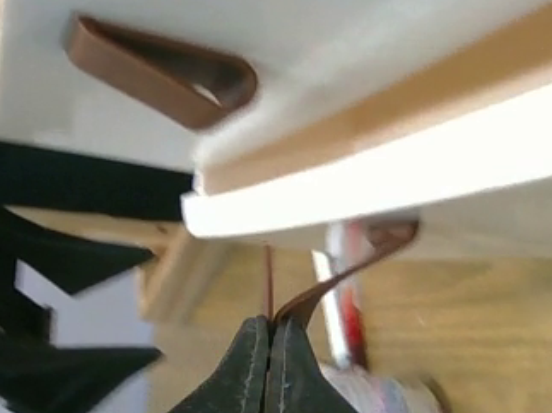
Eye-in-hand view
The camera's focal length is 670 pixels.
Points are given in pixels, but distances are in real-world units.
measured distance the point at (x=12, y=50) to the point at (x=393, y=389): 234 mm
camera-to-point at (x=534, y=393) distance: 284 mm
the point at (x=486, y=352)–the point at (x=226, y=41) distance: 212 mm
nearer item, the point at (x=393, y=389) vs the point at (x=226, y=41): The point at (x=226, y=41)
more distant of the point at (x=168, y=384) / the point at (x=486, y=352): The point at (x=168, y=384)
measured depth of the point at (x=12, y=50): 196 mm
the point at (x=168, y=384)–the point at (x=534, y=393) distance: 620 mm
